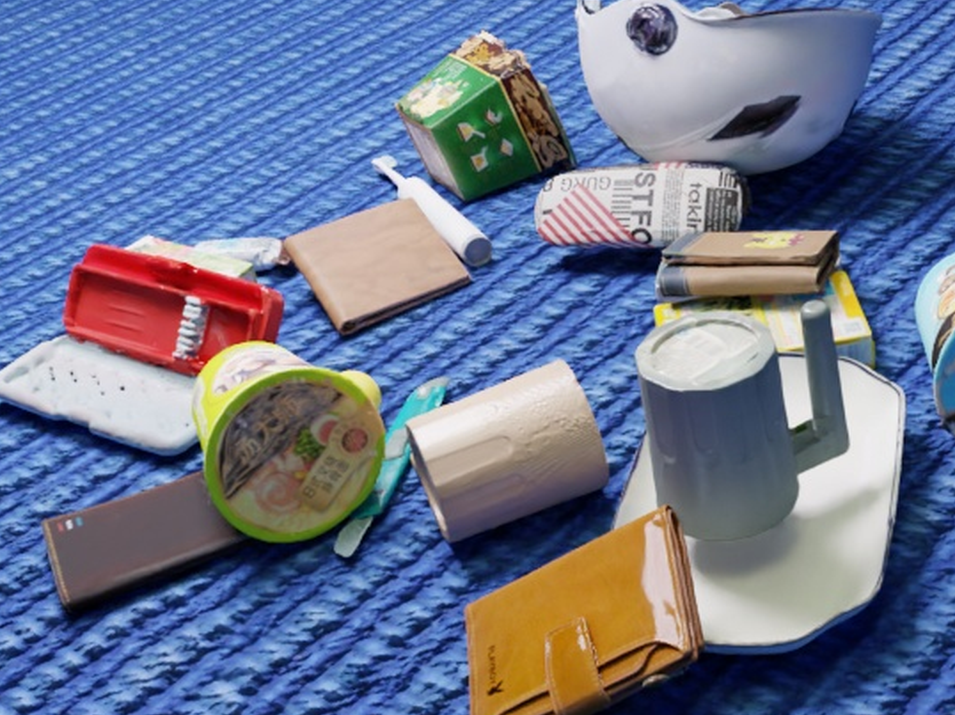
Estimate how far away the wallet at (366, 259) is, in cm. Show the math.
Edges: (311, 289), (440, 235)
True size: about 10.9 cm
Apparent size = sqrt((440 - 311)^2 + (289 - 235)^2) = 140 px
Focal length: about 1630 px
Distance from the camera = focal length * true size / apparent size = 1630 * 10.9 / 140 = 126.9 cm
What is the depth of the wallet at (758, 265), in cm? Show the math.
Edges: (658, 267), (837, 260)
True size: about 12.6 cm
Apparent size = sqrt((837 - 658)^2 + (267 - 260)^2) = 179 px
Distance from the camera = focal length * true size / apparent size = 1630 * 12.6 / 179 = 114.7 cm
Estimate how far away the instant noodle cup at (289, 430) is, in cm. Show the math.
Edges: (273, 342), (273, 543)
True size: about 12.9 cm
Apparent size = 543 - 342 = 201 px
Distance from the camera = focal length * true size / apparent size = 1630 * 12.9 / 201 = 104.6 cm
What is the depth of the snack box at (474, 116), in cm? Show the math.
Edges: (473, 34), (542, 173)
True size: about 13.4 cm
Apparent size = sqrt((542 - 473)^2 + (173 - 34)^2) = 155 px
Distance from the camera = focal length * true size / apparent size = 1630 * 13.4 / 155 = 140.9 cm
